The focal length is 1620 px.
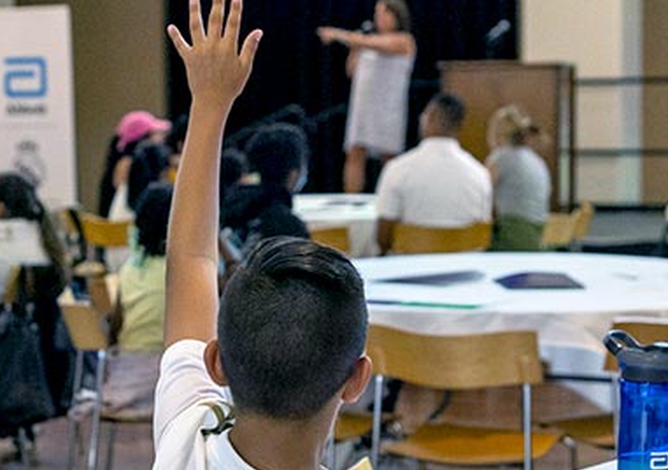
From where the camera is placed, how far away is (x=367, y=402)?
519 centimetres

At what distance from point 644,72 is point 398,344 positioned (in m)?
8.91

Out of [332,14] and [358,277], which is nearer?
[358,277]

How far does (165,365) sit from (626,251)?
8.08 meters

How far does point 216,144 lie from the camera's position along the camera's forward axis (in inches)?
82.2

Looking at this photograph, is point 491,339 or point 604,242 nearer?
point 491,339

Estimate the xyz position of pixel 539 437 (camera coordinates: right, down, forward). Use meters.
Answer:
(0.54, 0.53, 4.26)

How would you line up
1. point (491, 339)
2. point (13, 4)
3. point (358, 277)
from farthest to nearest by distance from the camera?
1. point (13, 4)
2. point (491, 339)
3. point (358, 277)

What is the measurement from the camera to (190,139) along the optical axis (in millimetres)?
2095

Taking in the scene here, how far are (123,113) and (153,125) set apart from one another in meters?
4.77

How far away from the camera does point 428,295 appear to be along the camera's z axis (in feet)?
15.6

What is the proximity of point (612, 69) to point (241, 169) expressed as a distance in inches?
238

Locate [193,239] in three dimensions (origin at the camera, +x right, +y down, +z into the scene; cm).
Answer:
(-18, 1, 208)

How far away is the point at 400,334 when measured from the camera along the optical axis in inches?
162

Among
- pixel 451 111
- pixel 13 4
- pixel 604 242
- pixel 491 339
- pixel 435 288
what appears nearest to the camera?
pixel 491 339

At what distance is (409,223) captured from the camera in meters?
7.21

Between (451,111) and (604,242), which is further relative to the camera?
(604,242)

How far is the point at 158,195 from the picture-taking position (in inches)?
192

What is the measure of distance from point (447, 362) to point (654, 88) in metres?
8.93

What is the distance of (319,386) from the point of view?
170 cm

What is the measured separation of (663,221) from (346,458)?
6117mm

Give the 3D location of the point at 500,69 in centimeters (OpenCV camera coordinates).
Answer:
(103, -102, 1015)

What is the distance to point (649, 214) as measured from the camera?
11585mm
